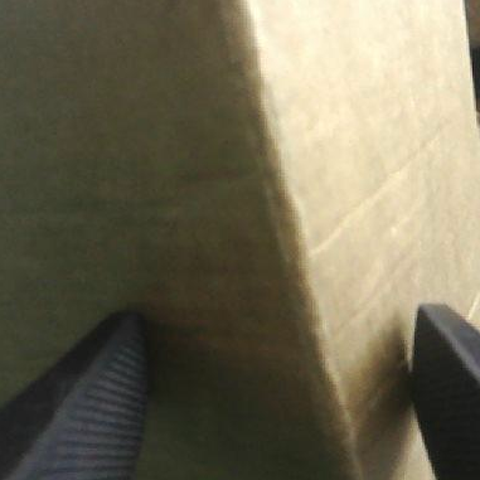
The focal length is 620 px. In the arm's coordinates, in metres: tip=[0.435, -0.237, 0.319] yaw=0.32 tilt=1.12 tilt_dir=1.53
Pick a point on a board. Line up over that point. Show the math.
Board: at (253, 169)
Going straight down, the gripper lands at: (281, 351)
Gap right in the image ≈ -0.028 m
Gap up in the image ≈ 0.010 m
Image right, in the arm's axes = (cos(yaw), sin(yaw)) = (cos(0.32), sin(0.32)) = (0.949, 0.315)
Image up, in the arm's axes = (-sin(yaw), cos(yaw)) = (-0.315, 0.949)
Move = gap right * image right + gap up * image up = -0.028 * (0.949, 0.315) + 0.010 * (-0.315, 0.949) = (-0.030, 0.001) m
Goal = tip + move = (0.435, -0.237) + (-0.030, 0.001) = (0.405, -0.236) m
Length of the move = sqrt((-0.030)^2 + 0.001^2) = 0.030 m
Lined up to begin with (within 0.02 m)? 0.030 >= 0.02, so no
